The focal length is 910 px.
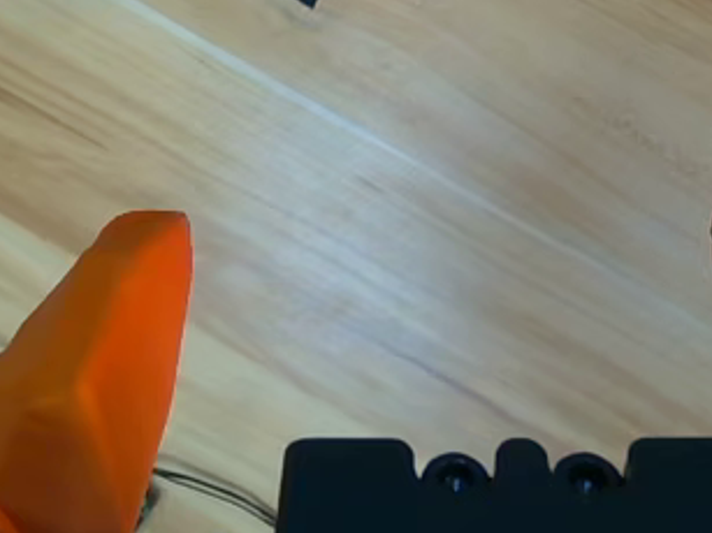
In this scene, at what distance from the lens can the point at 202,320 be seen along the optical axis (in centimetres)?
33.1

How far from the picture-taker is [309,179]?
12.49 inches

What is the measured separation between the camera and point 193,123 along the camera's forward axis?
1.052 feet

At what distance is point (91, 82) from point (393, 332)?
13.8 cm

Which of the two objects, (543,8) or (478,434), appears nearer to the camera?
(543,8)

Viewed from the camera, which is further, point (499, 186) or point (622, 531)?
point (499, 186)

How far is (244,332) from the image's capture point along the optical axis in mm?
330

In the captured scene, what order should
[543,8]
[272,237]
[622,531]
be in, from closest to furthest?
[622,531]
[543,8]
[272,237]

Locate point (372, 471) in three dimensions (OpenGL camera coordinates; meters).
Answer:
(0.002, -0.018, -0.084)

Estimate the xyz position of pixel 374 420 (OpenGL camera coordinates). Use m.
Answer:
(0.007, -0.054, -0.327)

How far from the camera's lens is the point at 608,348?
12.23 inches

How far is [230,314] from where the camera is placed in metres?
0.33

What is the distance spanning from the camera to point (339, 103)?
1.022 ft

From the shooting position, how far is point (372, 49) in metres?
0.31

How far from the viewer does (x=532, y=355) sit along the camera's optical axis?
12.41 inches

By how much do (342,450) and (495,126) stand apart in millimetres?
233

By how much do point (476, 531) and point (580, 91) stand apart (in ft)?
0.80

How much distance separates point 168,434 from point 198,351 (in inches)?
1.31

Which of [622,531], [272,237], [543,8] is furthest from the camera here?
[272,237]

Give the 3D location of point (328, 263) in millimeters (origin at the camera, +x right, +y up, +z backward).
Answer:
(-9, 2, -321)

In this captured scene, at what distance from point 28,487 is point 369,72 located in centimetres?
23.4

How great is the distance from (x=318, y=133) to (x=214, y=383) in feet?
0.32
